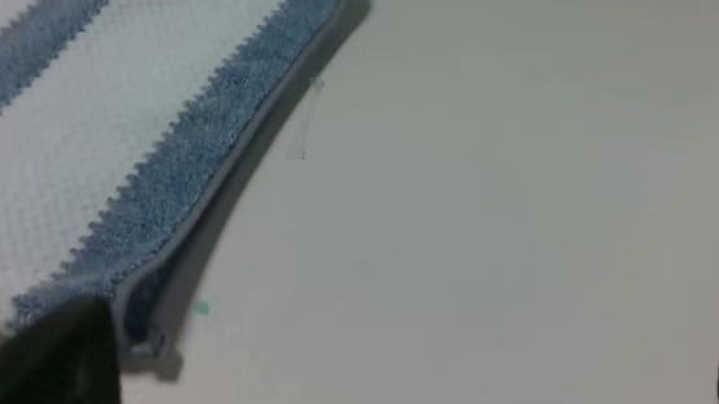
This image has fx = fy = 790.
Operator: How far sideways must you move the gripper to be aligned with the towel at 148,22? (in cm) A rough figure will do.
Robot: 16 to the left
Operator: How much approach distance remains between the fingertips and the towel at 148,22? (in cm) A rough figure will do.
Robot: 41
